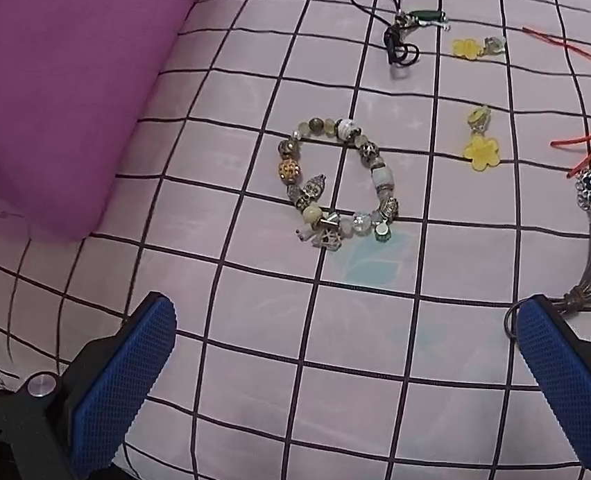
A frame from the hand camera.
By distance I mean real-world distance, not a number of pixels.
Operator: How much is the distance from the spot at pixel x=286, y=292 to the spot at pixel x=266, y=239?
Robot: Around 2.9 cm
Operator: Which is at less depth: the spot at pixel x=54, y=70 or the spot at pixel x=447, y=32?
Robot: The spot at pixel x=54, y=70
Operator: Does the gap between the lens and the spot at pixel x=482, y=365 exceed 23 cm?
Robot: No
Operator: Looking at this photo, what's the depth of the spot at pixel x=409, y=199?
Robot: Around 20.9 cm
